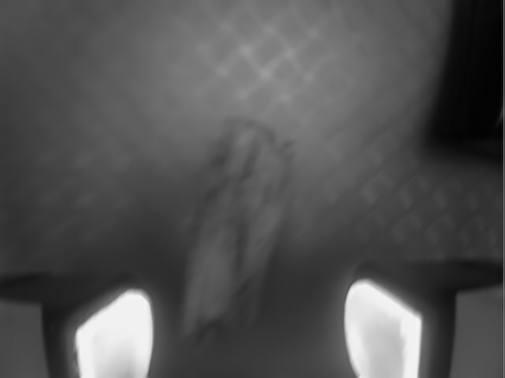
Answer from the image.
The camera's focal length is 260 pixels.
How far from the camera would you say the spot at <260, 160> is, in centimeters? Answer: 7
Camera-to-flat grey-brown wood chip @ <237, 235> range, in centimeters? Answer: 7
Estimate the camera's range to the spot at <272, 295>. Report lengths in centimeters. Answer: 8
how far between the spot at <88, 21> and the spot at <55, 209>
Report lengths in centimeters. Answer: 5
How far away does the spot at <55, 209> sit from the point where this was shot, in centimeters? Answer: 7
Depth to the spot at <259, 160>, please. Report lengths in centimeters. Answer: 7
